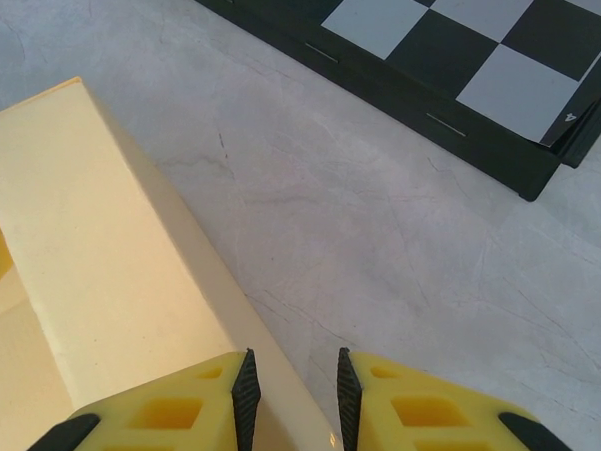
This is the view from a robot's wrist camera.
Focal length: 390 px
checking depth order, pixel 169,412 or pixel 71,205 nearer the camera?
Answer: That would be pixel 169,412.
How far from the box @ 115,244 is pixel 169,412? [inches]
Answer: Around 2.2 inches, point to point.
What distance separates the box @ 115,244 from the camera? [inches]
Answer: About 4.3 inches.
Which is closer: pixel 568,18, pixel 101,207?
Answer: Pixel 101,207 is the nearer one.
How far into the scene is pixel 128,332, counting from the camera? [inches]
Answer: Close to 4.0 inches.
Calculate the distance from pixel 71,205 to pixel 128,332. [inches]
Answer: Around 1.7 inches.
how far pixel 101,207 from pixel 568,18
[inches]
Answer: 8.9 inches
